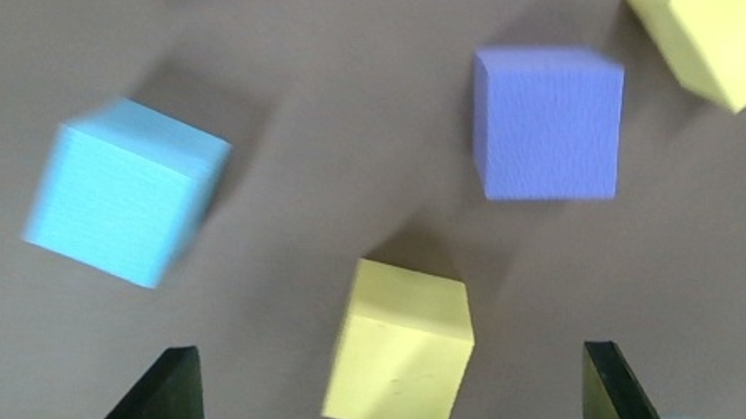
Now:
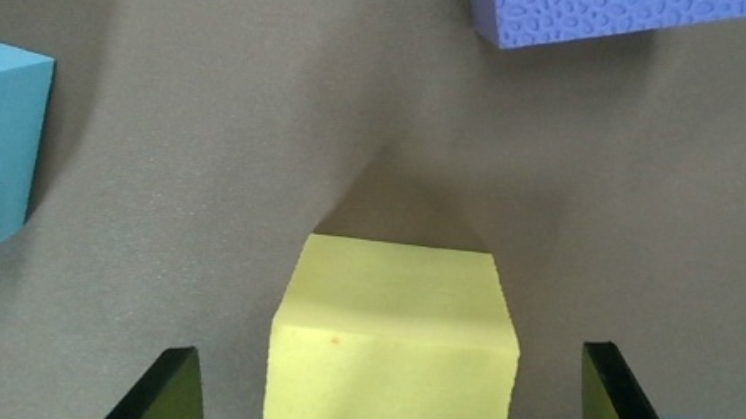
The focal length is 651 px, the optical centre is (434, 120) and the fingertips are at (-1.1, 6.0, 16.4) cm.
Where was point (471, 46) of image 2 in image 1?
[467, 168]
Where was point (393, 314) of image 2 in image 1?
[409, 315]
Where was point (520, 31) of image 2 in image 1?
[495, 190]
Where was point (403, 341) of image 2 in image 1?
[414, 330]
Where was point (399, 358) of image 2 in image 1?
[411, 339]
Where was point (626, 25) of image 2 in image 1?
[548, 195]
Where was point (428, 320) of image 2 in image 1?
[427, 320]
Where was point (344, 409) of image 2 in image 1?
[379, 361]
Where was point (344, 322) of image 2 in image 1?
[384, 316]
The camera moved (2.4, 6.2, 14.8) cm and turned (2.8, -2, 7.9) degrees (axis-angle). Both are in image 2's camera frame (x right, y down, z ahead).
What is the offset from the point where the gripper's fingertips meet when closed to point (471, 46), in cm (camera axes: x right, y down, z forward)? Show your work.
Same point in image 1: (467, 168)
Lens distortion: small
With the camera's turn undone = (467, 168) rotated by (-2.8, 2, -7.9) degrees = (499, 194)
Disparity in y = 194 - 46 = 148 px
Pixels from centre = 194 - 120 = 74 px
Depth = (focal length * move down - pixels from centre * move ahead) / disparity = (651 * 6.2 - 74 * 14.8) / 148 = (4036.2 - 1095.2) / 148 = 2941 / 148 = 19.9 cm
Right of the camera = (x - centre x) * depth / focal length = (471 - 434) * 19.9 / 651 = 1.1 cm
Down from the camera = (y - centre y) * depth / focal length = (46 - 120) * 19.9 / 651 = -2.3 cm
From the fingertips = (right, down, depth) - fingertips = (1.1, -2.3, 19.9) - (-1.1, 6.0, 16.4) = (2.2, -8.3, 3.5) cm
Between the fingers? no
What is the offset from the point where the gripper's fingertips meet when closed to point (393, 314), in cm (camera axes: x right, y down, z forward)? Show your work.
Same point in image 1: (409, 315)
Lens distortion: small
With the camera's turn undone = (409, 315) rotated by (-2.8, 2, -7.9) degrees = (461, 350)
Disparity in x = 461 - 393 = 68 px
Pixels from centre = 461 - 434 = 27 px
Depth = (focal length * move right - pixels from centre * move ahead) / disparity = (651 * 2.4 - 27 * 14.8) / 68 = (1562.4 - 399.6) / 68 = 1162.8 / 68 = 17.1 cm
Right of the camera = (x - centre x) * depth / focal length = (393 - 434) * 17.1 / 651 = -1.1 cm
Down from the camera = (y - centre y) * depth / focal length = (314 - 120) * 17.1 / 651 = 5.1 cm
From the fingertips = (right, down, depth) - fingertips = (-1.1, 5.1, 17.1) - (-1.1, 6.0, 16.4) = (0.0, -0.9, 0.7) cm
Between the fingers? maybe
